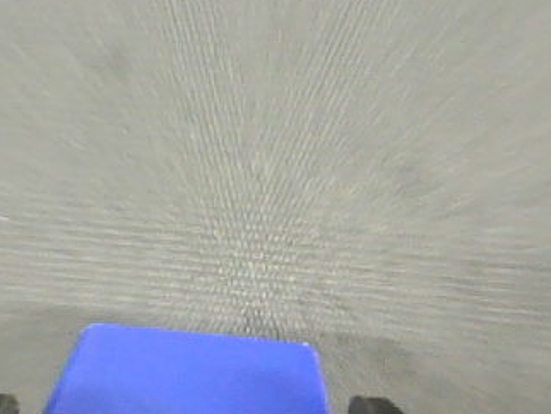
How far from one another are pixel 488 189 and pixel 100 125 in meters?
0.102

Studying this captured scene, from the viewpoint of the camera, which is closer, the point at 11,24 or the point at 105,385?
the point at 105,385

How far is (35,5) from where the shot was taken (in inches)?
8.67

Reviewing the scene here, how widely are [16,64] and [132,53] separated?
31 mm

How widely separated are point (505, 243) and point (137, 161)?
0.320 feet

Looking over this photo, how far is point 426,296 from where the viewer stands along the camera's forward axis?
0.745 ft

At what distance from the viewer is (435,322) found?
0.228 meters

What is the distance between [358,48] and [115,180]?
72 mm

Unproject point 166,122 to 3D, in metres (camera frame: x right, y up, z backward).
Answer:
(-0.029, 0.022, -0.223)

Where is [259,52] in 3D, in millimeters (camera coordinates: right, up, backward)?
(-4, 40, -221)

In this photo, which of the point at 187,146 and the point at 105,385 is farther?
the point at 187,146

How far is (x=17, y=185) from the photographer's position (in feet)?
0.736

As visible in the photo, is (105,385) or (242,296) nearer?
(105,385)

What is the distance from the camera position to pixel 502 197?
0.225 m

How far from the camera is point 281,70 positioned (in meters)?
0.222

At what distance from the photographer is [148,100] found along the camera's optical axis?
223 mm

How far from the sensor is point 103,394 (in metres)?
0.135

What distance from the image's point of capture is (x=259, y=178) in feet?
0.737

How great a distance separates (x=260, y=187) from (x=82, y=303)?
5.8 cm

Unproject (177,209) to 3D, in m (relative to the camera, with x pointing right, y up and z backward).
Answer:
(-0.026, -0.001, -0.225)
